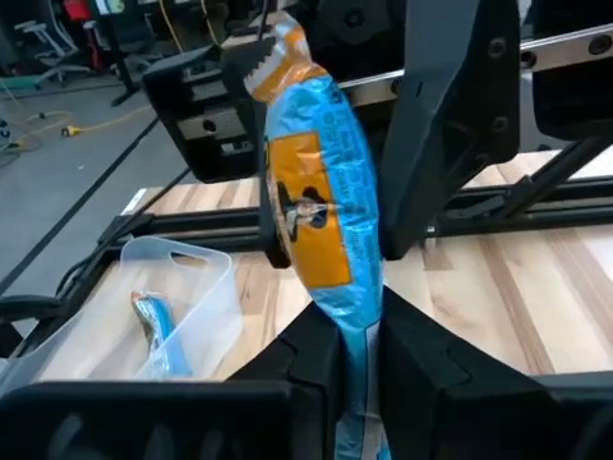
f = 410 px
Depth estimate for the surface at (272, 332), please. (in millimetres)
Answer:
About 416 millimetres.
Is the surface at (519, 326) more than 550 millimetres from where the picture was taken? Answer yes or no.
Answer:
no
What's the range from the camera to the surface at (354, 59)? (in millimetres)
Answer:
Depth: 152 millimetres.
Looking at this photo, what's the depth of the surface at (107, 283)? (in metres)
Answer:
It's about 0.524 metres away.
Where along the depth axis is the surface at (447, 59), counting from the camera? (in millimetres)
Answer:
Approximately 110 millimetres.
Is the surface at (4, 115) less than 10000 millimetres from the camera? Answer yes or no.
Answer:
yes
